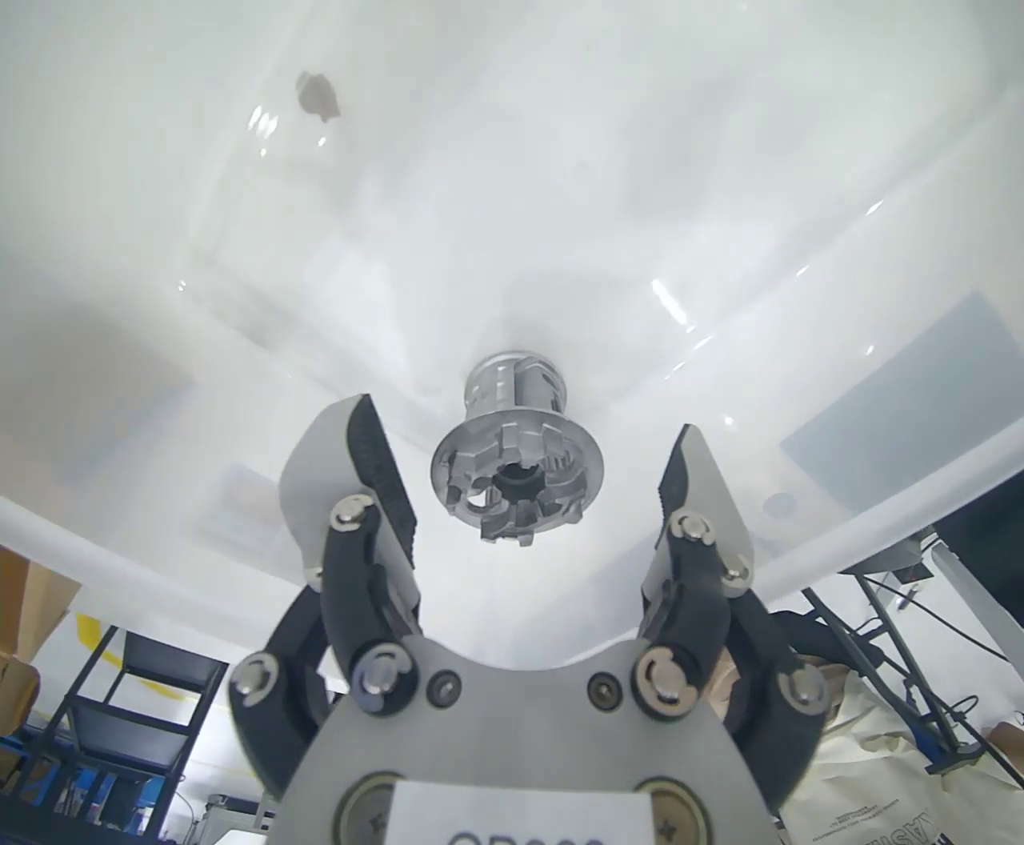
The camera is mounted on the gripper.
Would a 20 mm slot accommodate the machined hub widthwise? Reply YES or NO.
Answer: NO
